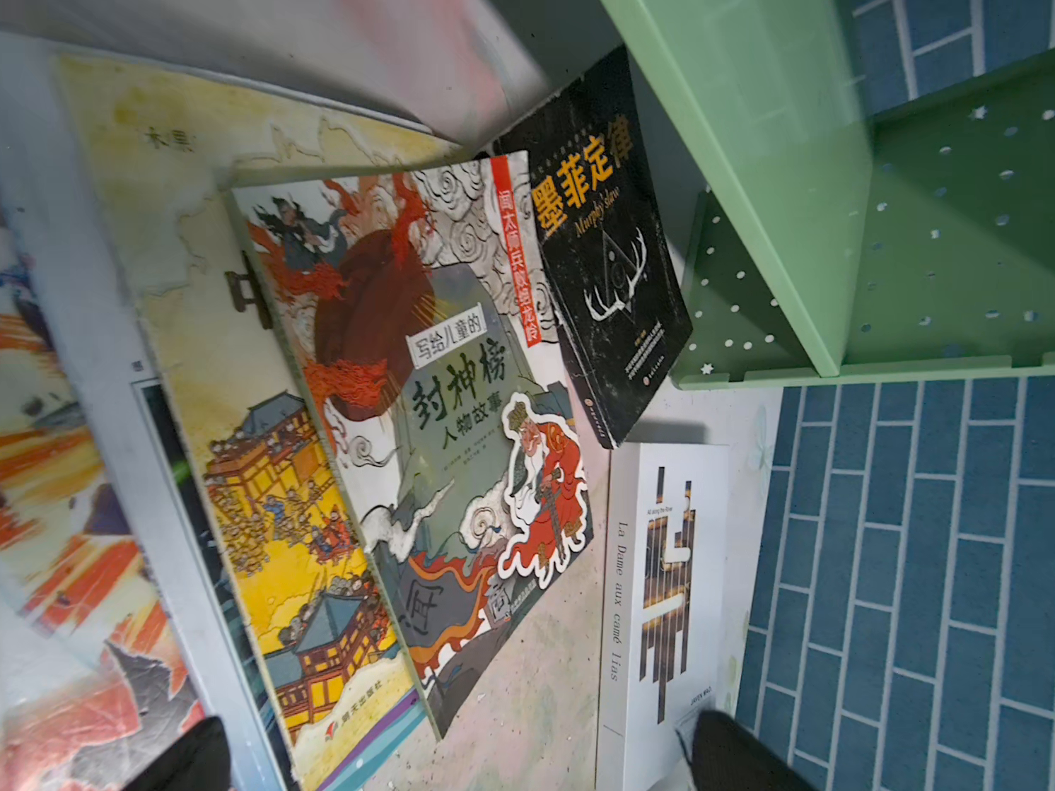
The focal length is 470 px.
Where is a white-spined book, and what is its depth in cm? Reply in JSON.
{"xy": [668, 481], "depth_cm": 39.3}
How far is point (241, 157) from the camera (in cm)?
15.4
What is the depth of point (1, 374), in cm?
12.8
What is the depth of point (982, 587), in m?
0.52
